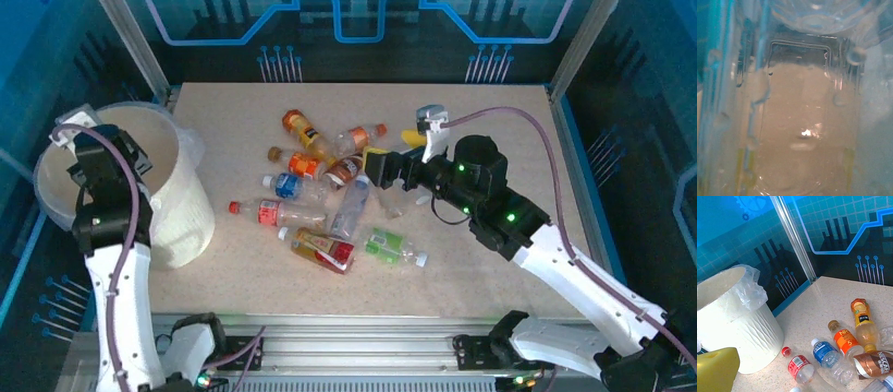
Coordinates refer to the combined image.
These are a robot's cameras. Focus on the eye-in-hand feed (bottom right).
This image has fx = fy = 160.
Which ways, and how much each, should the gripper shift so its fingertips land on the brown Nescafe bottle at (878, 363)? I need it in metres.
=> 0.145 metres to the right, 0.235 metres down, 0.196 metres forward
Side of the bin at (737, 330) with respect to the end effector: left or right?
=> left
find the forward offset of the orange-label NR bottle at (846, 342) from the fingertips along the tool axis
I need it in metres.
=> about 0.272 metres
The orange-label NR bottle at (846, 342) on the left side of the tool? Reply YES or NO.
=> NO
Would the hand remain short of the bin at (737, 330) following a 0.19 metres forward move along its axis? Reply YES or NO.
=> YES
